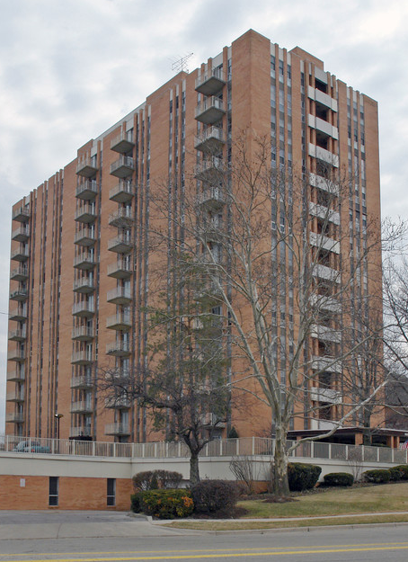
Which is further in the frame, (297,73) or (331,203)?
(297,73)

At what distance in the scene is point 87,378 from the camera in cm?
6092

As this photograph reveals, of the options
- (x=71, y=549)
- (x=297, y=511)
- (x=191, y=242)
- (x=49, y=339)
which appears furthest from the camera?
(x=49, y=339)

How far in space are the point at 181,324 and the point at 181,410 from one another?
417cm

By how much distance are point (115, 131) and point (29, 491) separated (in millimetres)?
37821

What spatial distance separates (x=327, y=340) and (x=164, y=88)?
33980 mm

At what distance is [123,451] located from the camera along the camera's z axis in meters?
41.2

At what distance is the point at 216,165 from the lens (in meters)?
26.1

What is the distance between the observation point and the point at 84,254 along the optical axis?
6568 cm

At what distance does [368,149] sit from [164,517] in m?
44.3

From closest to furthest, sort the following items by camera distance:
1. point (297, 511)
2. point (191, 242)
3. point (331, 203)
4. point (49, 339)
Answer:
point (297, 511), point (331, 203), point (191, 242), point (49, 339)

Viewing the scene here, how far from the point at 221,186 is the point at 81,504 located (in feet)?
67.9

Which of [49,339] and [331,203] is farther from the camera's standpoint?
[49,339]

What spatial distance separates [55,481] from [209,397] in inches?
492

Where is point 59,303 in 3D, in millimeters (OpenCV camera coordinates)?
(-13864, 2157, 68977)

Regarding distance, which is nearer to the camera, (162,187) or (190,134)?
(162,187)

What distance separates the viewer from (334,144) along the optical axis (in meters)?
55.5

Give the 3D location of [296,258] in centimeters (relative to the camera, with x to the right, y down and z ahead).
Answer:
(395, -97, 3077)

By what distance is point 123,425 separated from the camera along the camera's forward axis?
56.1 m

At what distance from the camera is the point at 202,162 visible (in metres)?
31.0

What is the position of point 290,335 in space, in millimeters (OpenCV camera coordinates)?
(3333, 2106, 27536)

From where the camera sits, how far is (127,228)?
59.7m

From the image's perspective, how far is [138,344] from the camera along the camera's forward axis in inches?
2228
